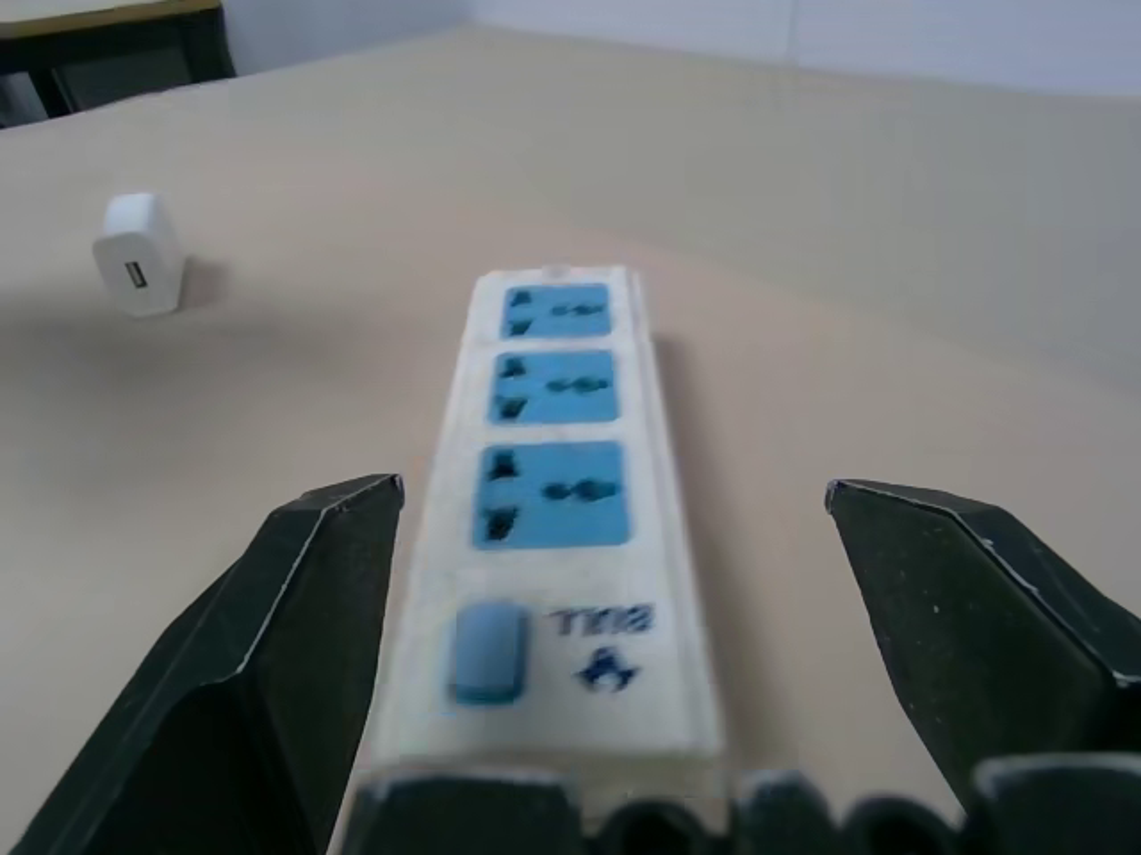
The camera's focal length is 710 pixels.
Question: Which vertical rule-of-thirds line is the white charger farther from: left or right? Return JSON.
Answer: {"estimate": "right"}

Question: If the white charger were pushed to the right in the image, would it end up nearer the photo's centre? Return JSON.
Answer: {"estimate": "yes"}

Question: Reading the picture as a north-up map, is the white charger further north than the power strip? Return JSON.
Answer: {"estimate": "yes"}

